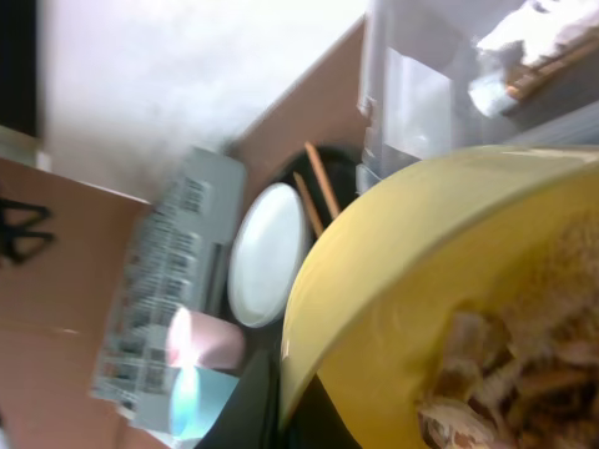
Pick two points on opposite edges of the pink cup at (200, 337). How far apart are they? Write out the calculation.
Actual size ≈ 10.5 cm
Endpoints: (168, 336), (244, 339)
Apparent size = √((244 - 168)² + (339 - 336)²) = 76 px
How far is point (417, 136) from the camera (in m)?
0.269
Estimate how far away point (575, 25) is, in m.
0.214
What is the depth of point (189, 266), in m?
0.658
